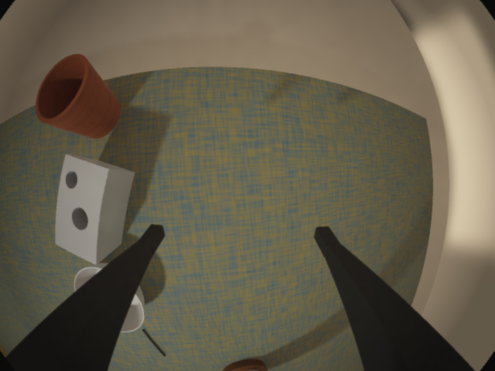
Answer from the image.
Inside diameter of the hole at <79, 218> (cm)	2 cm
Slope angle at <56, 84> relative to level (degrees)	88 deg
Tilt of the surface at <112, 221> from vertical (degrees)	0 deg
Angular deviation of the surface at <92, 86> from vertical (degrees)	2 deg
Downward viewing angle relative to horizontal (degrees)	76 deg
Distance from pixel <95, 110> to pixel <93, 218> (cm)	11 cm
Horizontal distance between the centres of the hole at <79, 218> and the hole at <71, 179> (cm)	4 cm
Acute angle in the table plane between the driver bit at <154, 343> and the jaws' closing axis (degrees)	73 deg
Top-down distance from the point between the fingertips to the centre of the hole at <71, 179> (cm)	15 cm
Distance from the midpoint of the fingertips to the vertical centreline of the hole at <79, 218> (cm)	14 cm
